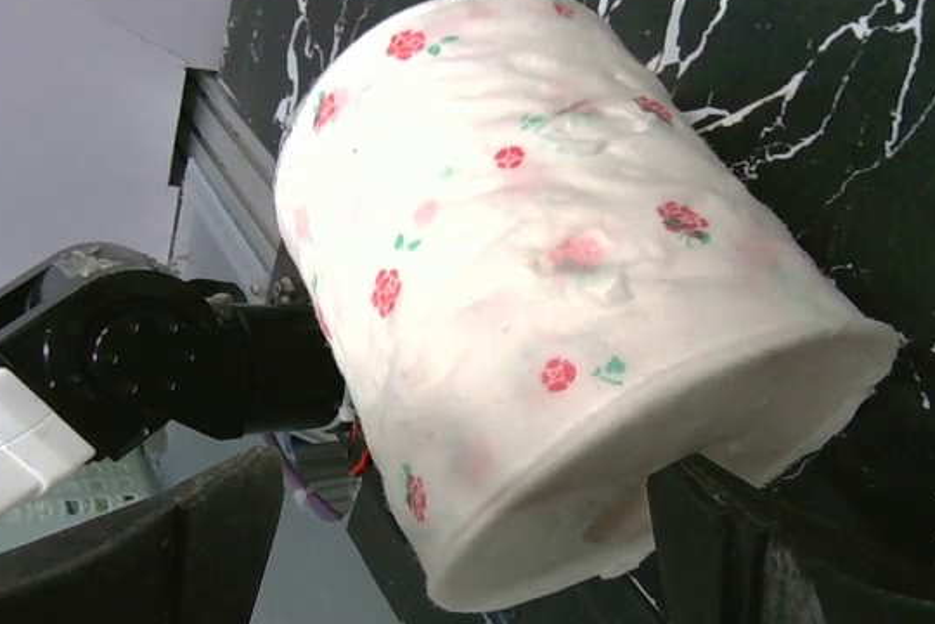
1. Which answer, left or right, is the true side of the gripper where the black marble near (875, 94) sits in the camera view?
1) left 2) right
2)
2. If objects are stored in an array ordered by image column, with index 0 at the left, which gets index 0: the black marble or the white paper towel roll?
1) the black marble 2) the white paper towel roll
2)
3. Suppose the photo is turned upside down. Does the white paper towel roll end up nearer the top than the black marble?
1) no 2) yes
2)
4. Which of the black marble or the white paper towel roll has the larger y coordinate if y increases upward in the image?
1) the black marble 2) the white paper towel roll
1)
